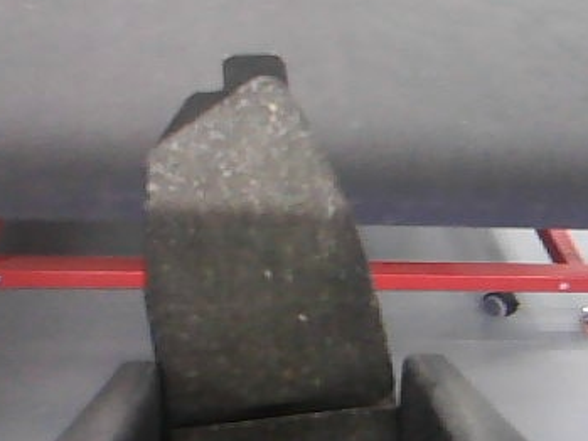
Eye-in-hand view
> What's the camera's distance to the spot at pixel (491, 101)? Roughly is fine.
68cm
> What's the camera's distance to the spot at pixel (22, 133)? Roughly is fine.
59cm
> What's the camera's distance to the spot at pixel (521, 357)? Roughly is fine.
145cm
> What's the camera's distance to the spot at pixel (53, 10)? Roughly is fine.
73cm
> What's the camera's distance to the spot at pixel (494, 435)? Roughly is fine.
10cm
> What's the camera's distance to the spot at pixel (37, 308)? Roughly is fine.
141cm
